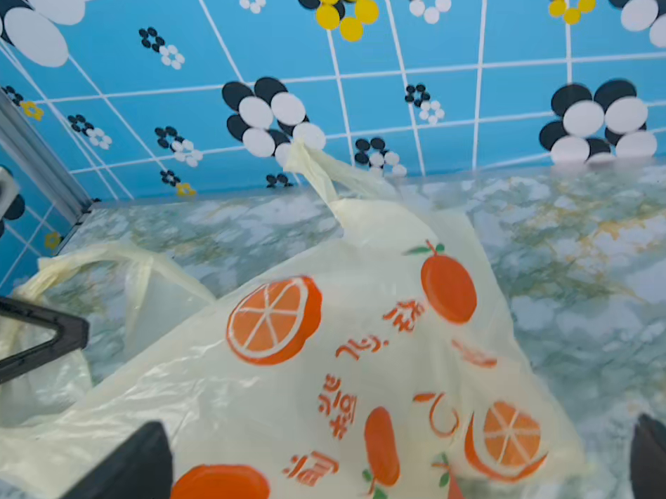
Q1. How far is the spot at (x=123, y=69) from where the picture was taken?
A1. 76.3 cm

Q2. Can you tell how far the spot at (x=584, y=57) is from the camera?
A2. 54.9 cm

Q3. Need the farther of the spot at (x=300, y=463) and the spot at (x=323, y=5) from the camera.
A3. the spot at (x=323, y=5)

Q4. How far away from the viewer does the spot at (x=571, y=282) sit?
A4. 53.0 cm

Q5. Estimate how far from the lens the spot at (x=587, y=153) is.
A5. 64.8 cm

